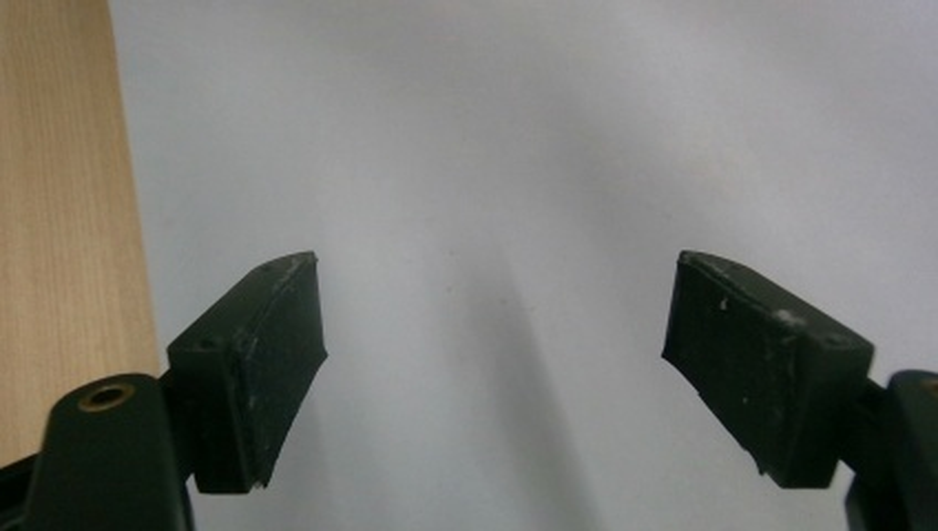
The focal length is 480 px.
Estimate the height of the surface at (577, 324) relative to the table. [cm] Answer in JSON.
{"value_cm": 0}
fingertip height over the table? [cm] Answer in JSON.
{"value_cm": 5}
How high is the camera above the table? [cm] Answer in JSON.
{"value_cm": 16}
